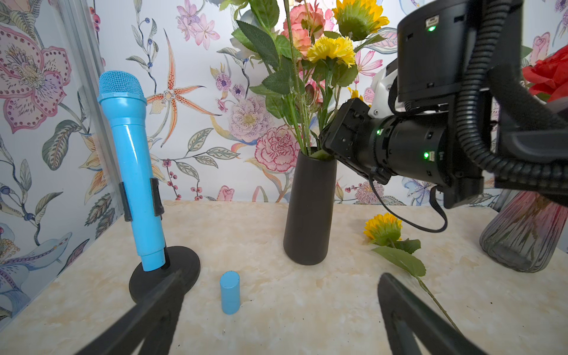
Q1. Lateral offset, tool tip to the black vase?
A1. Right by 1.9 inches

Q2. Would the hand remain short of the microphone following a 9 inches forward move along its axis?
A2. No

Q3. Which way must you shift to be aligned with the microphone: left or right?
A3. Left

